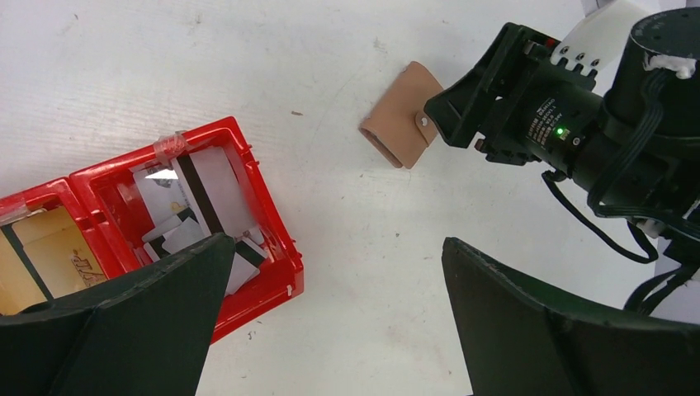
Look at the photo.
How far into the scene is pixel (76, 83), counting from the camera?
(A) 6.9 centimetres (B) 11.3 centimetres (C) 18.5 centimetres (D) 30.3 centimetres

(D) 30.3 centimetres

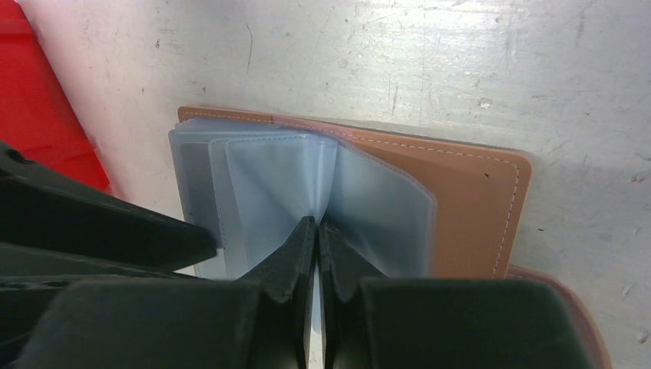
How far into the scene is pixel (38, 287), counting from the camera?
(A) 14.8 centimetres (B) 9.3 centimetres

(B) 9.3 centimetres

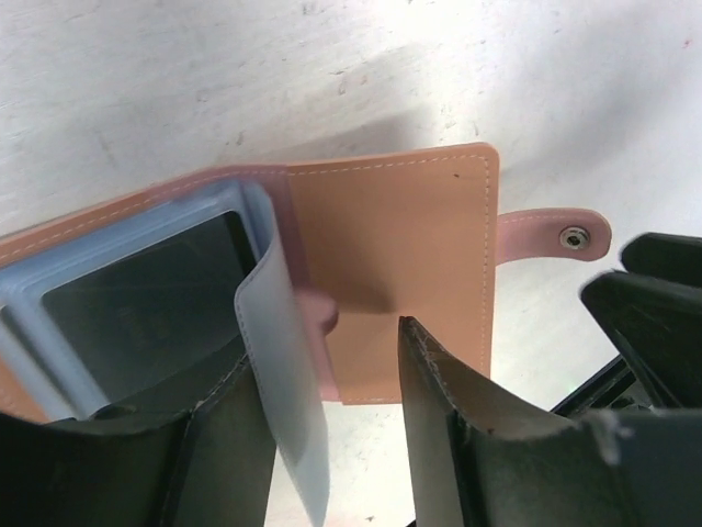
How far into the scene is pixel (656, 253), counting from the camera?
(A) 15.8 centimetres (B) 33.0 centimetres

(A) 15.8 centimetres

